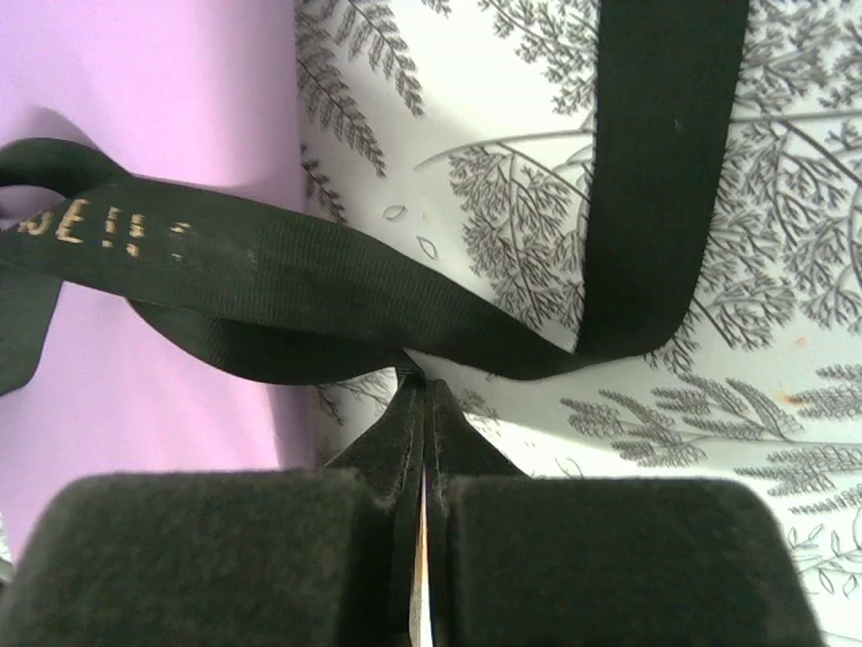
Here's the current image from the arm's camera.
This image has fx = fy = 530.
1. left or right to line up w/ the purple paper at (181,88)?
Going by the photo, left.
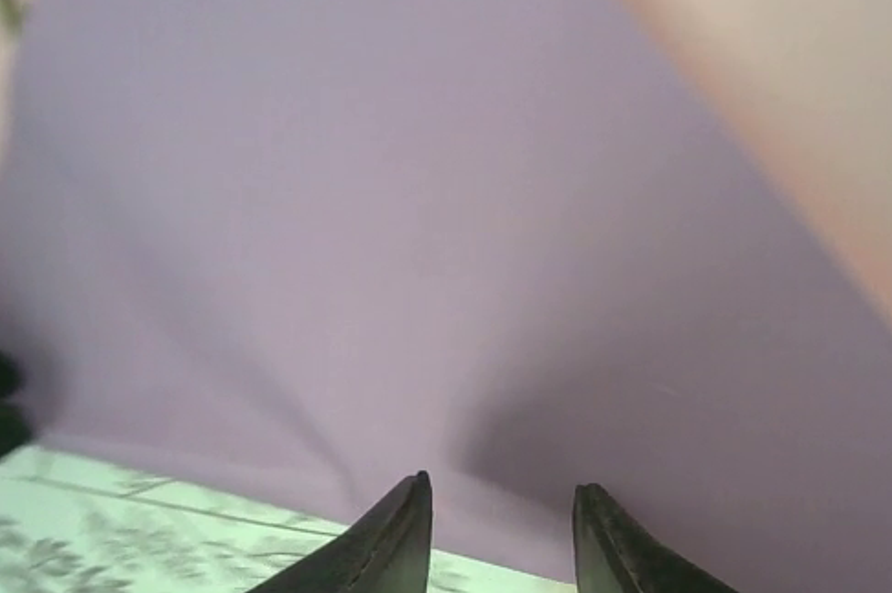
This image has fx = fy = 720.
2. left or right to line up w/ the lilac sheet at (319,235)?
Going by the photo, left.
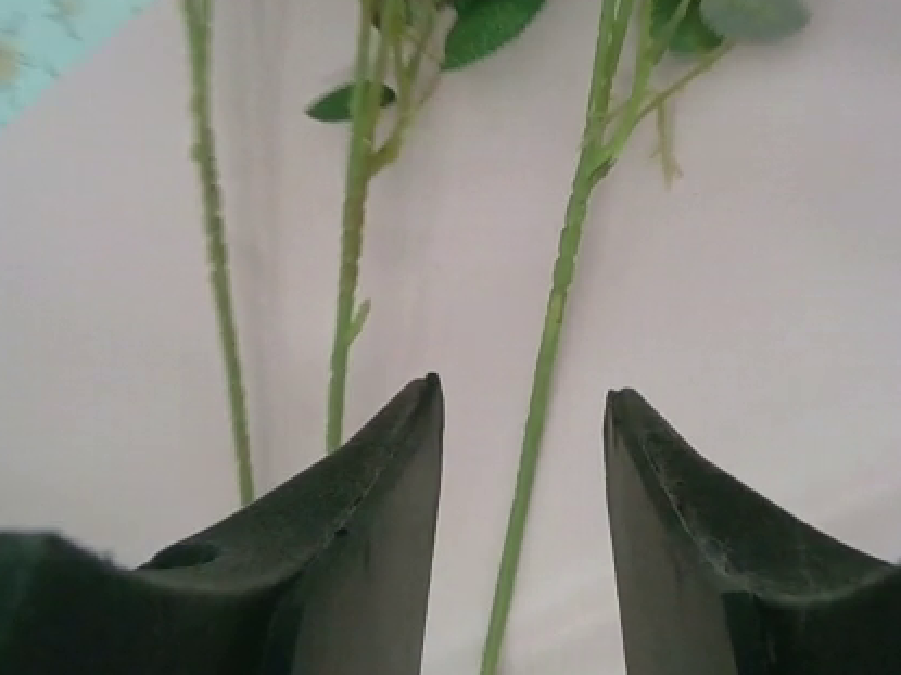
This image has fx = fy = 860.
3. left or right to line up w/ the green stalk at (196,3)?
Going by the photo, left.
